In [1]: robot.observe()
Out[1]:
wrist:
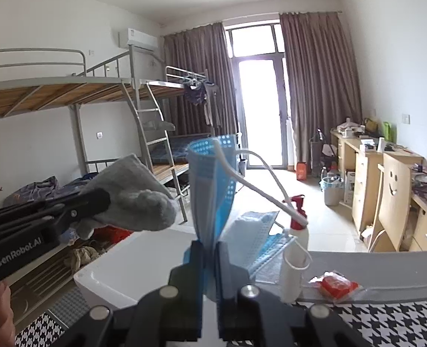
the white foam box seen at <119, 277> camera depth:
0.28 m.
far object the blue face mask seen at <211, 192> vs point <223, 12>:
Point <223, 12>.
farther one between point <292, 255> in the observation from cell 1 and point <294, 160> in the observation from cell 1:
Point <294, 160> in the observation from cell 1.
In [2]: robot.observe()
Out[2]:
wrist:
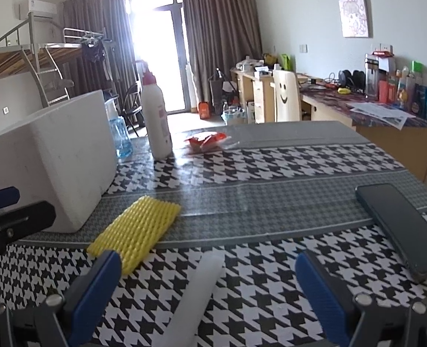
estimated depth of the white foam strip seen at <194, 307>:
0.16 m.
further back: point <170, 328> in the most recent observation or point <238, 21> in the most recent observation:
Point <238, 21> in the most recent observation.
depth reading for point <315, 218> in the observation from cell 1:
2.11 m.
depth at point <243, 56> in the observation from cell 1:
3.56 m.
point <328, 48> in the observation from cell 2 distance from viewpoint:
1.47 m.
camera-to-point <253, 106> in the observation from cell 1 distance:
3.77 m.
